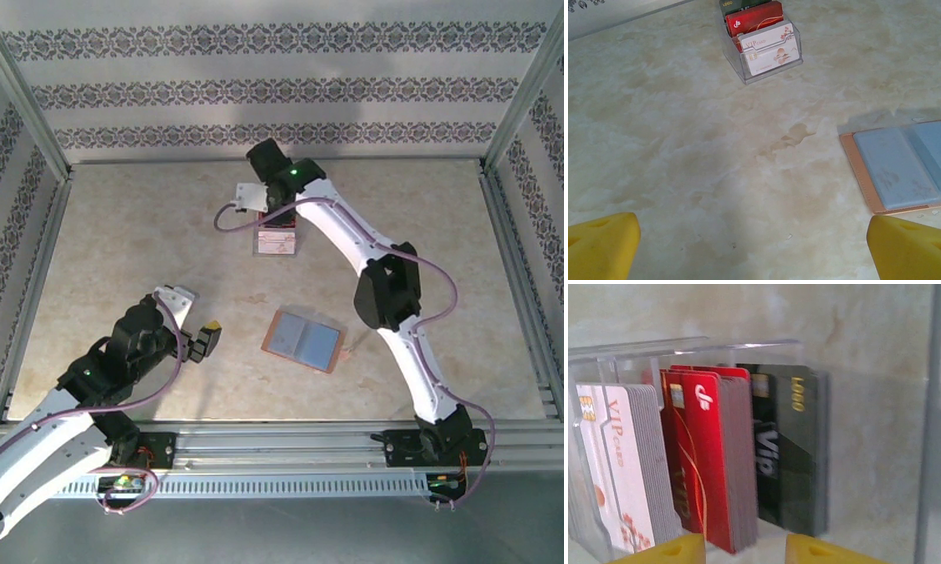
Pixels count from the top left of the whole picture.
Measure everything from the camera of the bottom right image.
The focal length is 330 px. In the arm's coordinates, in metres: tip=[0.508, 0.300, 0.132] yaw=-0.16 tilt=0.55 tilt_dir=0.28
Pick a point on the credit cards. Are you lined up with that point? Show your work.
Credit cards: pixel (715, 464)
Where the gripper would land: (674, 474)
Error right in the image ≈ 0.015 m
Error up in the image ≈ 0.006 m
Image right, in the arm's axes = (cos(yaw), sin(yaw)) = (cos(-0.16), sin(-0.16)) = (0.987, -0.159)
Image up, in the arm's axes = (-sin(yaw), cos(yaw)) = (0.159, 0.987)
Move = error right * image right + error up * image up = 0.015 * (0.987, -0.159) + 0.006 * (0.159, 0.987) = (0.016, 0.004) m
Target = tip + move = (0.508, 0.300) + (0.016, 0.004) = (0.524, 0.304) m
Distance to move = sqrt(0.016^2 + 0.004^2) = 0.016 m
Lined up (within 0.02 m)? 0.016 < 0.02, so yes
